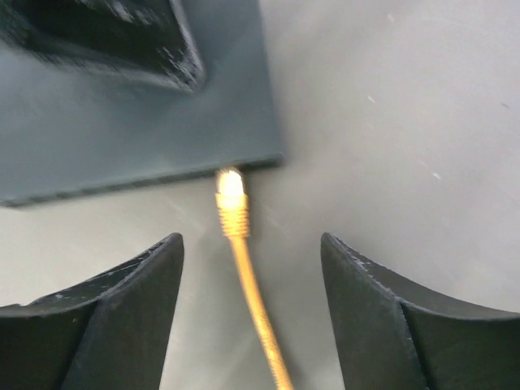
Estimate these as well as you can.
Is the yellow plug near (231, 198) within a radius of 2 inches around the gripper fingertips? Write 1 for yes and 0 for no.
1

